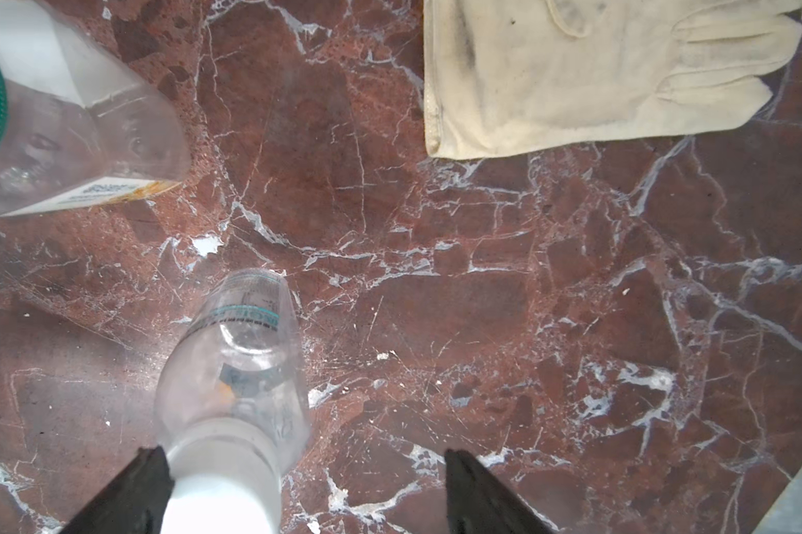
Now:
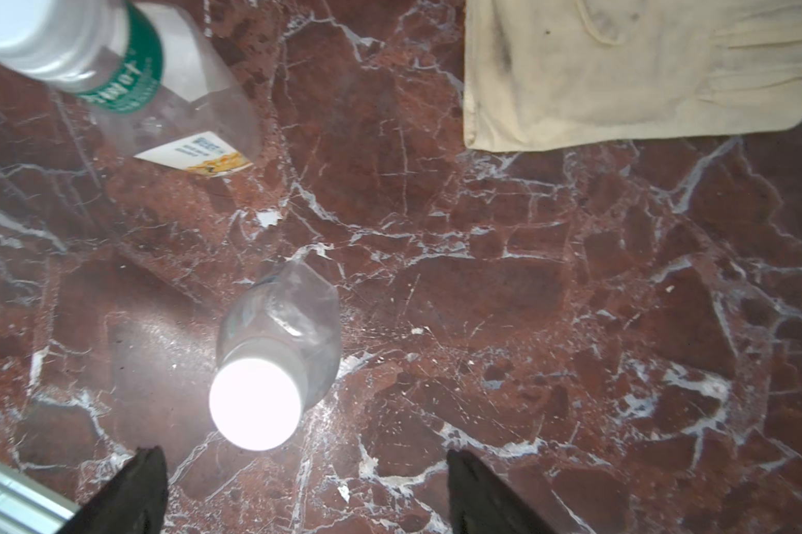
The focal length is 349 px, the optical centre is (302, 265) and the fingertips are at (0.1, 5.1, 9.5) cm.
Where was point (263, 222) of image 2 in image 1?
[200, 250]
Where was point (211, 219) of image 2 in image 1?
[135, 251]
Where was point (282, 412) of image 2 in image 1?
out of view
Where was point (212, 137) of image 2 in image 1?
[110, 180]
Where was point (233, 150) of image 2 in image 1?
[150, 181]
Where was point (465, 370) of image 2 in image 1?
[433, 391]
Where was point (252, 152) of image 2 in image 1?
[179, 170]
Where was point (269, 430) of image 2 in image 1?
out of view
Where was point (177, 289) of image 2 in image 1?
[101, 336]
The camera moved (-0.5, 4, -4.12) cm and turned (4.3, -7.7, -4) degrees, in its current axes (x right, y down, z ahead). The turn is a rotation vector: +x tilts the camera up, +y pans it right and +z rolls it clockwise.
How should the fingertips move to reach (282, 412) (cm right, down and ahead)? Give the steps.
Same point in image 1: out of view, so can't triangulate
Depth: about 14.0 cm
Right of the camera: about -0.8 cm
Down from the camera: about 5.5 cm
From the fingertips = (right, down, depth) - fingertips = (-0.8, 5.5, 14.0) - (0.1, 5.1, 9.5) = (-0.9, 0.4, 4.5) cm
Between the fingers? no
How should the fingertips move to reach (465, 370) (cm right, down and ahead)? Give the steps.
Same point in image 1: (433, 391)
Lens distortion: small
Corrected for the turn = (433, 391) rotated by (-4.3, 7.7, 4) degrees = (484, 442)
Disparity in y = 442 - 370 = 72 px
Pixels from centre = 442 - 265 = 177 px
Depth = (focal length * move down - pixels from centre * move ahead) / disparity = (349 * 4 - 177 * (-4.12)) / 72 = (1396 - (-729.24)) / 72 = 2125.24 / 72 = 29.5 cm
Right of the camera: about 13.9 cm
Down from the camera: about 8.4 cm
From the fingertips = (right, down, depth) - fingertips = (13.9, 8.4, 29.5) - (0.1, 5.1, 9.5) = (13.8, 3.3, 20.0) cm
Between the fingers? no
